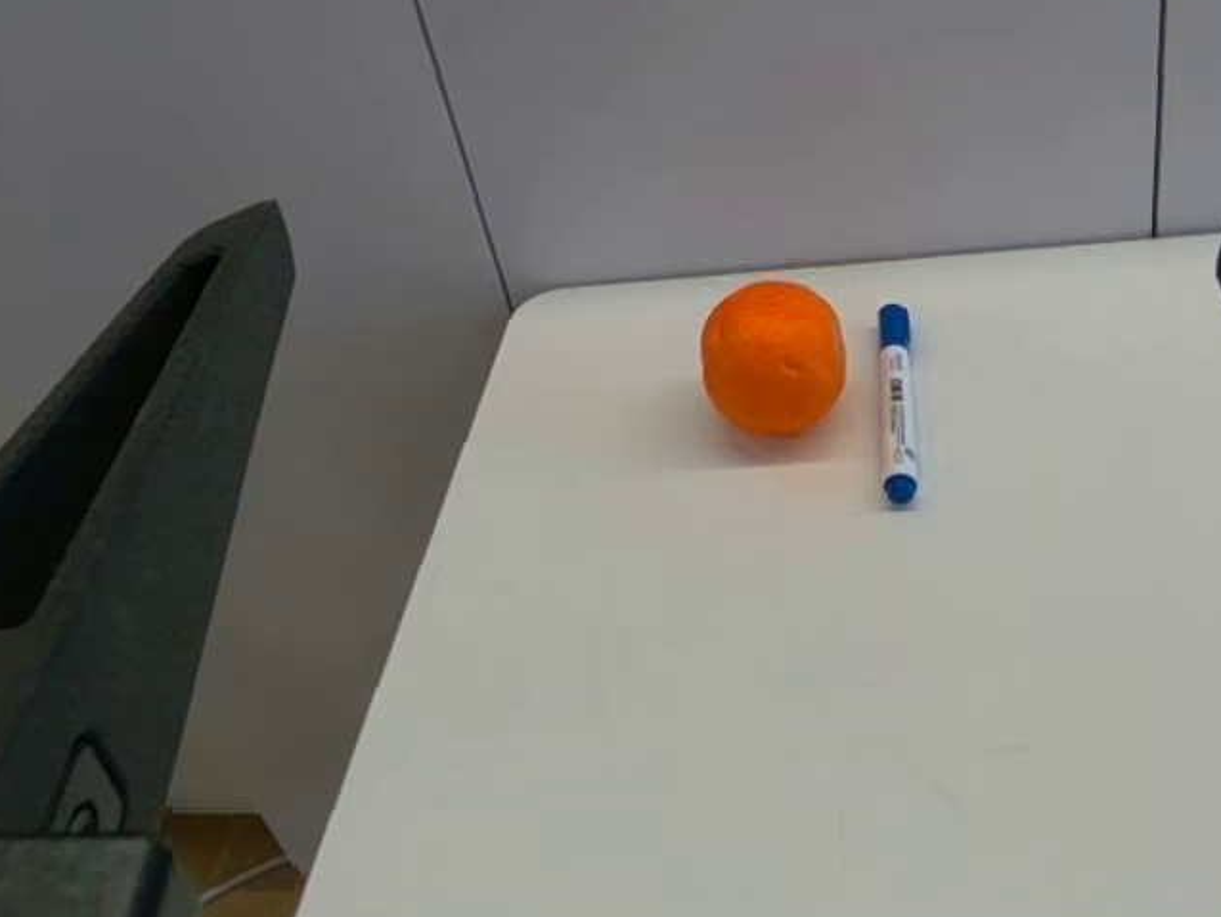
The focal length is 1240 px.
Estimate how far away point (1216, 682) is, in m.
0.480
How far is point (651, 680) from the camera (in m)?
0.531
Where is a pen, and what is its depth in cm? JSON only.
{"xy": [896, 314], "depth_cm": 68.7}
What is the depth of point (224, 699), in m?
1.098
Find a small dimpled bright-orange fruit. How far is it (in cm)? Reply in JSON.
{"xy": [777, 362], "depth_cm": 60.5}
